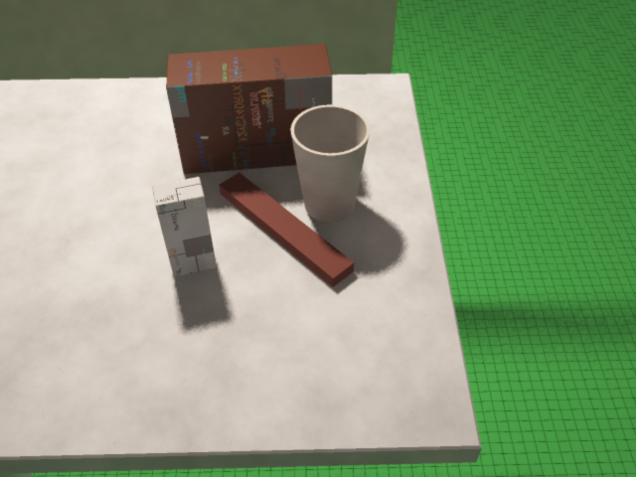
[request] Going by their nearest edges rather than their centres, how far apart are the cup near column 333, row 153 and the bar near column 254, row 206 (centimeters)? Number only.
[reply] 1.9
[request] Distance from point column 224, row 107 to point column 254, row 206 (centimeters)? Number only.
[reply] 10.6
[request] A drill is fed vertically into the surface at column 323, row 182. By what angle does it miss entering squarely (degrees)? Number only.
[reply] 84
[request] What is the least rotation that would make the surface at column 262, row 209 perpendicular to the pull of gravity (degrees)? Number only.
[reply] 0
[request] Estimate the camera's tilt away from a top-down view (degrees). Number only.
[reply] 42
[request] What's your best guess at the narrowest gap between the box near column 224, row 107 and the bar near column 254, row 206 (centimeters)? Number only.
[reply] 1.9
